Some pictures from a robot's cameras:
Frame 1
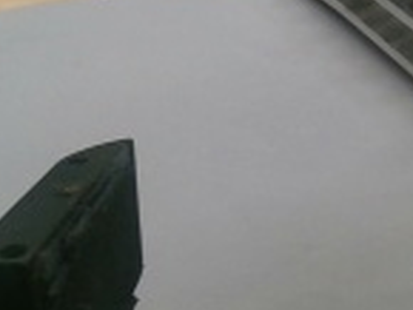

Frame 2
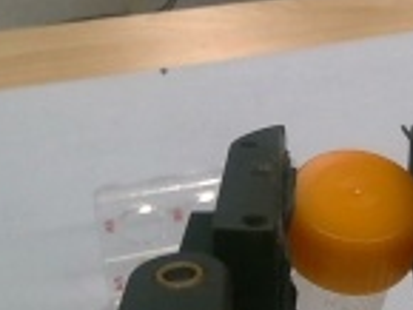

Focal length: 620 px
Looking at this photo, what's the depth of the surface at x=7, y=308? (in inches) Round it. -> Around 11 inches
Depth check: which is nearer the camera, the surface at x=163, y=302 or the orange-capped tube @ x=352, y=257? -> The surface at x=163, y=302
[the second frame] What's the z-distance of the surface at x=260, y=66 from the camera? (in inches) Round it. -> Around 16 inches
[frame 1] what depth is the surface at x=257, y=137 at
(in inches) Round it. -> Around 14 inches
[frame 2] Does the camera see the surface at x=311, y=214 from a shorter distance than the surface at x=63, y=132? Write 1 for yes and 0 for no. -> 1
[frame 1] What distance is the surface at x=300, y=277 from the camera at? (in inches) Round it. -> Around 11 inches
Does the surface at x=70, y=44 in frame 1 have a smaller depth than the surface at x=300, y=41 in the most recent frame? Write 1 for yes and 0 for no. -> 1
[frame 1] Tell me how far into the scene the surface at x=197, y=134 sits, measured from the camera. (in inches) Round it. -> Around 13 inches
